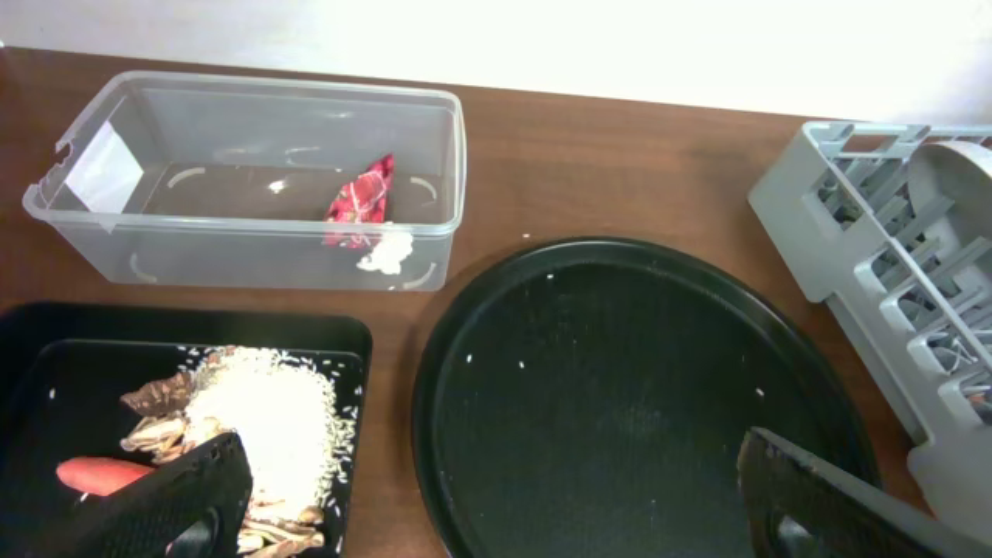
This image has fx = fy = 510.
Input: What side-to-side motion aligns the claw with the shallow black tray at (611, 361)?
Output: right 10.0 centimeters
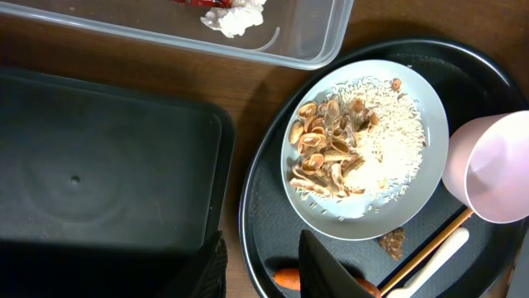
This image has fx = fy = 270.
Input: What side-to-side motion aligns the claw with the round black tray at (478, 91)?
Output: right 24.2 centimeters
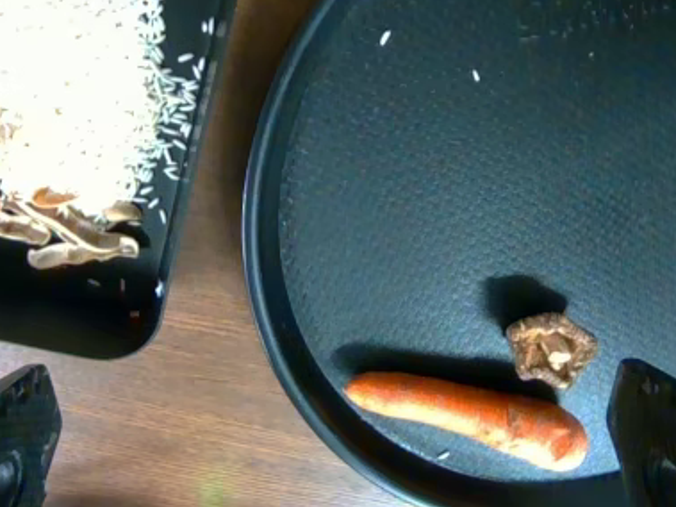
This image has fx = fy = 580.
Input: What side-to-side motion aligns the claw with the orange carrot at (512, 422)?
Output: right 8.9 centimeters
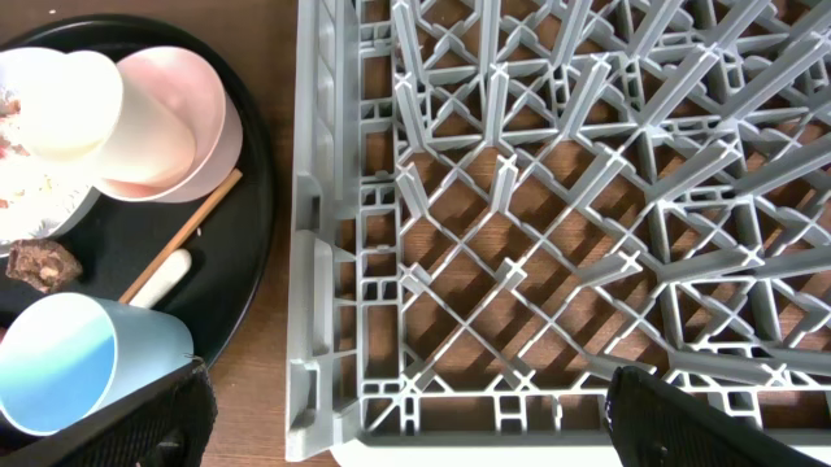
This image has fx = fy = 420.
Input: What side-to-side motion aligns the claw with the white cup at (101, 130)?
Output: left 19.4 centimeters
